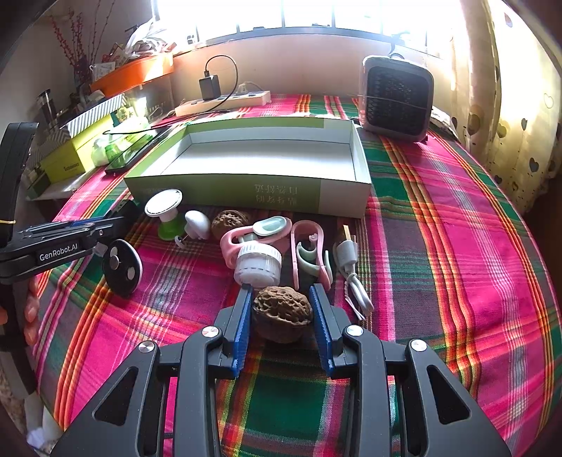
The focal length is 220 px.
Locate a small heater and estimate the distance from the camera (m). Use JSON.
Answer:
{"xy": [397, 98], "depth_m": 0.232}

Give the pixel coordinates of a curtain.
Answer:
[509, 105]

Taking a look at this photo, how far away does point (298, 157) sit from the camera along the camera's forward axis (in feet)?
0.789

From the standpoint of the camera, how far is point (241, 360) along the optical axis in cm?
7.5

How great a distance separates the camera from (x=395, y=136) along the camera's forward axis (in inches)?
10.89

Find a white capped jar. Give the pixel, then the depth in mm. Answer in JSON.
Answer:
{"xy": [257, 264], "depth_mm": 118}

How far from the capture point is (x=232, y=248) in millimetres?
132

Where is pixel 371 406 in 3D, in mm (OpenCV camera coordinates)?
(25, 47, 41)

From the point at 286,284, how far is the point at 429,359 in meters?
0.095

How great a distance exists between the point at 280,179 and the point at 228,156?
0.435 feet

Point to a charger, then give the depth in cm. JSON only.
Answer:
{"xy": [209, 87], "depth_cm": 43.4}

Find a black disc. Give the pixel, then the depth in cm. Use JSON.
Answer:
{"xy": [121, 265], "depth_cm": 13.0}

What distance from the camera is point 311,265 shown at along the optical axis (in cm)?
12.8

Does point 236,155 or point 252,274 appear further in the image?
point 236,155

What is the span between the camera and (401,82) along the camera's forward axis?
21.3cm

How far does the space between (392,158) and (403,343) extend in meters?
0.228

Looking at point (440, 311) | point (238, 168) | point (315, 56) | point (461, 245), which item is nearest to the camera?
point (440, 311)

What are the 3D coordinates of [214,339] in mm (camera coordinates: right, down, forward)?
(-25, 39, 73)

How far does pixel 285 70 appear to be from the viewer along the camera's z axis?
1.607 feet

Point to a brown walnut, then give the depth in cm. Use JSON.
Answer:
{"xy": [281, 312], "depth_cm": 9.8}

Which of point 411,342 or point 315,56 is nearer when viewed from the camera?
point 411,342

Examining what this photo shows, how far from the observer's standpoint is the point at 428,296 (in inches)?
4.66

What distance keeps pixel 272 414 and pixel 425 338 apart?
9.9 centimetres
